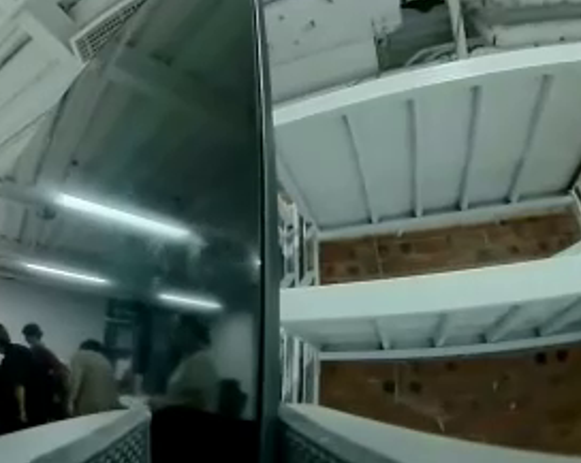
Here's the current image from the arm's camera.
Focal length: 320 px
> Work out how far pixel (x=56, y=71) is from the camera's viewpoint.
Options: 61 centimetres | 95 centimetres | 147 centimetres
147 centimetres
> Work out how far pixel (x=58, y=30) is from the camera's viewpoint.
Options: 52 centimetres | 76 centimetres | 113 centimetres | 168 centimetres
113 centimetres
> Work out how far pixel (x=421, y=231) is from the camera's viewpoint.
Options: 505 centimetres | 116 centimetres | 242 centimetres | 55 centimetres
116 centimetres
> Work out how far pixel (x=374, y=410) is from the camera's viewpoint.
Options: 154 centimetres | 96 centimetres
96 centimetres
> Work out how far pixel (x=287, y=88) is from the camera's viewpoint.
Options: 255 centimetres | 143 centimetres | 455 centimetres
143 centimetres
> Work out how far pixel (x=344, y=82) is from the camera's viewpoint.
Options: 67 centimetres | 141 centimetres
141 centimetres
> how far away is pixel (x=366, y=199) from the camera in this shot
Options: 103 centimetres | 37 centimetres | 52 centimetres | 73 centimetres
103 centimetres
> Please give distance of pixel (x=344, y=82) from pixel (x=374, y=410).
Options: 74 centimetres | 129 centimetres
129 centimetres
